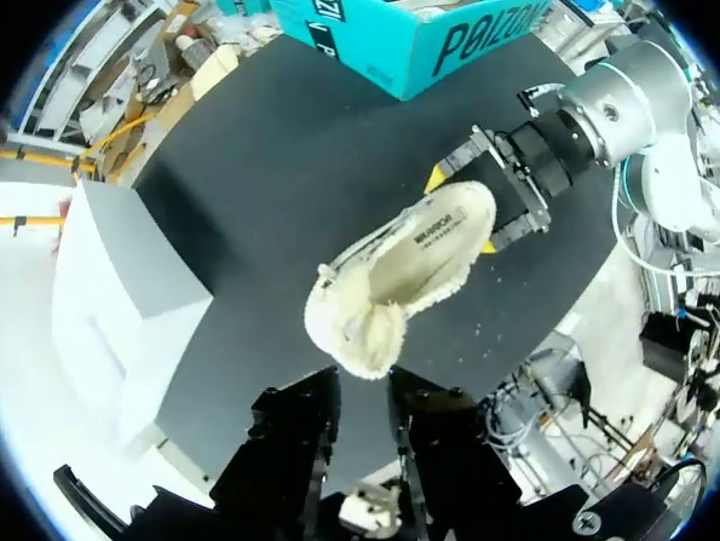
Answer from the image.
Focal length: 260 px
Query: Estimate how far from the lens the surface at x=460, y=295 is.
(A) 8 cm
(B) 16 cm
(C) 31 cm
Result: (C)
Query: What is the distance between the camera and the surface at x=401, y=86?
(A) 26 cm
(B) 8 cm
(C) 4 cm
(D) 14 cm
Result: (A)
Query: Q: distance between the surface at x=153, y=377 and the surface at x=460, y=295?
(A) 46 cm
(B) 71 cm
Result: (A)
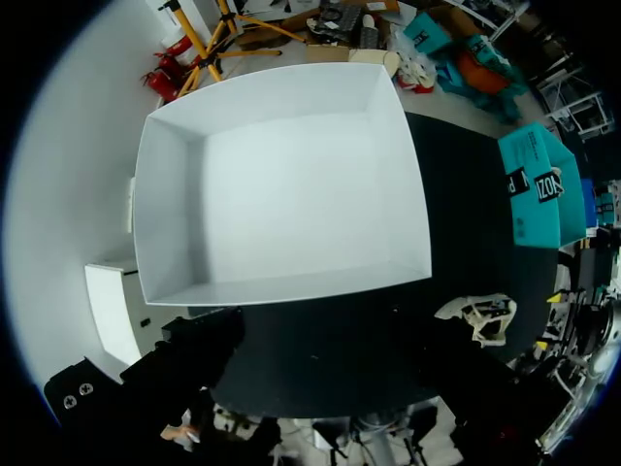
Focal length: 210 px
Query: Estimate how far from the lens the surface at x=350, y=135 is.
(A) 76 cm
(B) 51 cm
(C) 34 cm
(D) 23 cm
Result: (C)
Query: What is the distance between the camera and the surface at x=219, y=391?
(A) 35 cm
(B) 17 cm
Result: (A)
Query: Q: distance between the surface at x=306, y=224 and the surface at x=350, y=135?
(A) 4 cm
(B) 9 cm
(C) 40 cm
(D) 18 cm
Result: (D)
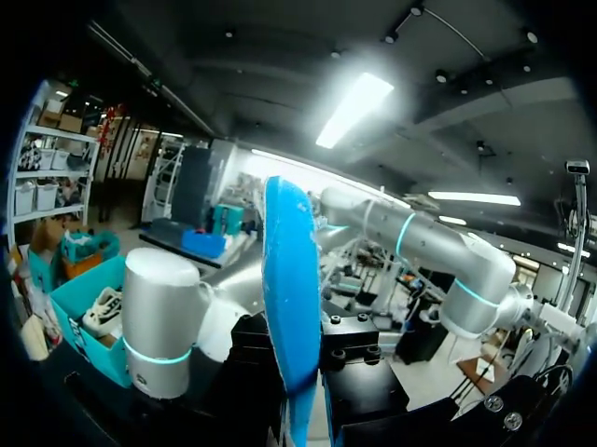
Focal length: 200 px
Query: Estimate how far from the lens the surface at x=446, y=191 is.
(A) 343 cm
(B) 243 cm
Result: (A)
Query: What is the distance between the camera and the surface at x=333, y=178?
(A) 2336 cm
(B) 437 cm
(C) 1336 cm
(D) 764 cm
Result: (B)
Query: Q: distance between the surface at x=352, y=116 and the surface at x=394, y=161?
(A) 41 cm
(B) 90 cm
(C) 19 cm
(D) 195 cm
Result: (D)
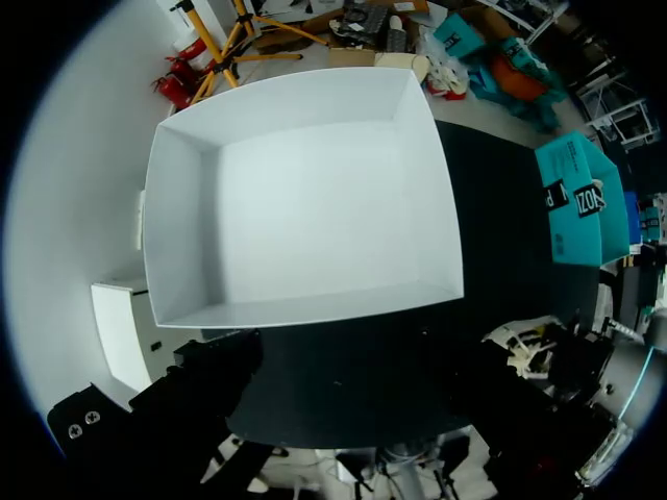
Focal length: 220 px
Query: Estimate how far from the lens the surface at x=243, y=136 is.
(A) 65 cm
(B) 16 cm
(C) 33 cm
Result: (C)
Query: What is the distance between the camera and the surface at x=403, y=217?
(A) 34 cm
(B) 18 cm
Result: (A)
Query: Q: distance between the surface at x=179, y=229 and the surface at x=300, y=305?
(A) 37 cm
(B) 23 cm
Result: (B)
